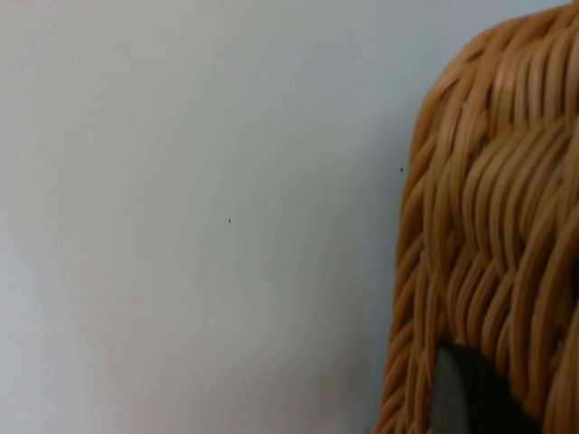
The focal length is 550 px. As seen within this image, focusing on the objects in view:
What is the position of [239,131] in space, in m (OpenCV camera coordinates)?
(-0.020, -0.035, 0.205)

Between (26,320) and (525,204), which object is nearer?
(525,204)

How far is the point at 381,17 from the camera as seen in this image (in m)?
0.235

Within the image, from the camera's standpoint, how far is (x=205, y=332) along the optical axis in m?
0.215

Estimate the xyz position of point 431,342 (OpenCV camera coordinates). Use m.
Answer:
(0.036, 0.030, 0.143)

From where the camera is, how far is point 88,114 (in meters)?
0.171

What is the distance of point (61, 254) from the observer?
0.577 feet

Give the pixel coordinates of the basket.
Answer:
(493,234)

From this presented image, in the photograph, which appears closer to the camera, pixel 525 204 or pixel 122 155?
pixel 525 204

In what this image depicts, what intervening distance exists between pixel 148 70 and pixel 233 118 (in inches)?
1.40

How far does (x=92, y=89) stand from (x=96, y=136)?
1.4 cm

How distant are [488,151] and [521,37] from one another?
32 millimetres

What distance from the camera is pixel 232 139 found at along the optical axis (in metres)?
0.204

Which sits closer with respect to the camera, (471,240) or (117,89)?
(471,240)

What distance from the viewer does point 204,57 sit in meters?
0.189

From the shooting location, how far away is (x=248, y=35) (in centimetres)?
19.7

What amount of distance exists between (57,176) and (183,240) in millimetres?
49

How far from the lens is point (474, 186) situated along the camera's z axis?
0.415 feet
